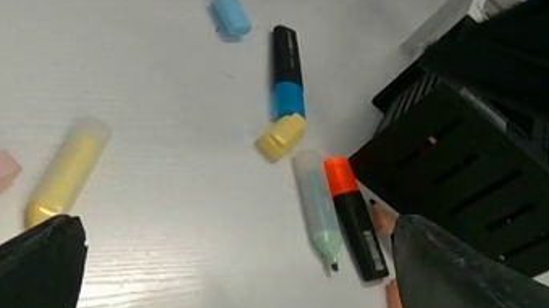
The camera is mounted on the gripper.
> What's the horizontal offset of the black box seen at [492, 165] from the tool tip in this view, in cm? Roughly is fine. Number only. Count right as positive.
18
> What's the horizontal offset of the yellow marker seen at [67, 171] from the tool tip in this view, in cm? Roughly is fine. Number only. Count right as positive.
-12
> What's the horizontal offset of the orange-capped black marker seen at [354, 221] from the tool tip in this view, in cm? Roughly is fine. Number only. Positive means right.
8
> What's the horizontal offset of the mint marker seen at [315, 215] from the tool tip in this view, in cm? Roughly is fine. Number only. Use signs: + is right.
5
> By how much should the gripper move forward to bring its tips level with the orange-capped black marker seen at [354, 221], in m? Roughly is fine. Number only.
0.20
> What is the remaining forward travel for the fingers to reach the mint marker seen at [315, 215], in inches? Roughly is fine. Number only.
8
